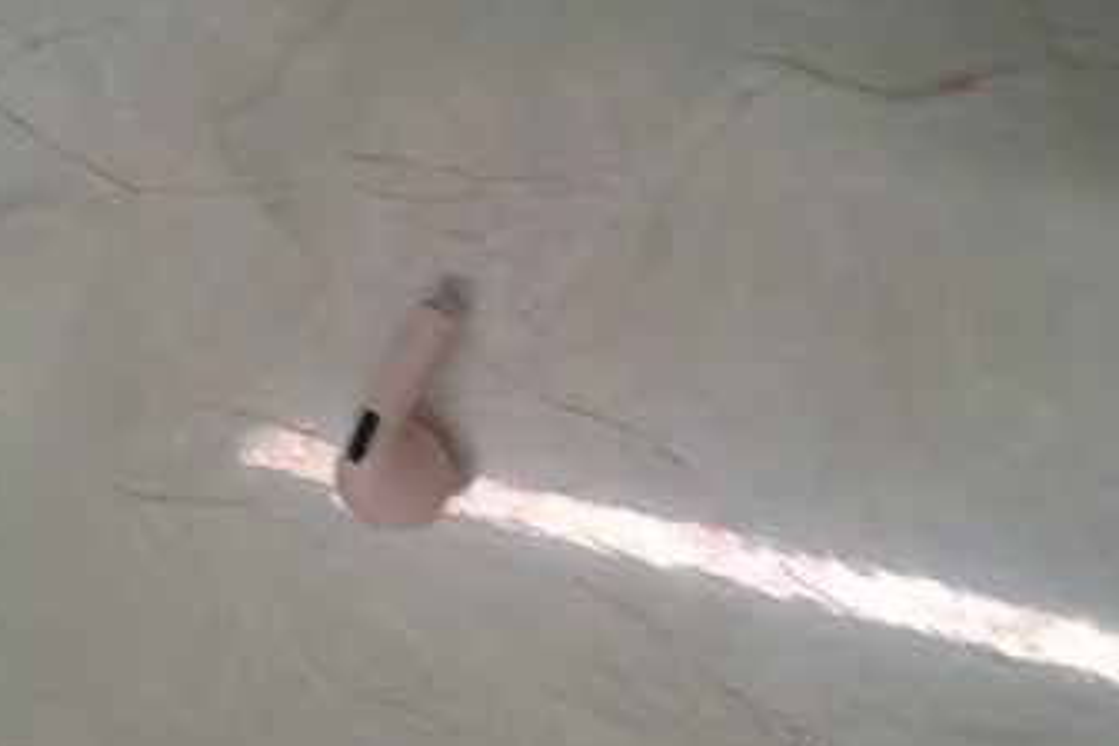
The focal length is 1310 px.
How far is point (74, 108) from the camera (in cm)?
19.0
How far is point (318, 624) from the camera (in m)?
0.207
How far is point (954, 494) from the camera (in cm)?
16.1
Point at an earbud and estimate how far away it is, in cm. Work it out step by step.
Pixel: (397, 477)
Edge pixels: (401, 341), (401, 527)
Apparent size = 527 − 341 = 186 px
True size ≈ 2.6 cm
Depth = focal length × true size ÷ apparent size = 1310 × 2.6 ÷ 186 = 18.3 cm
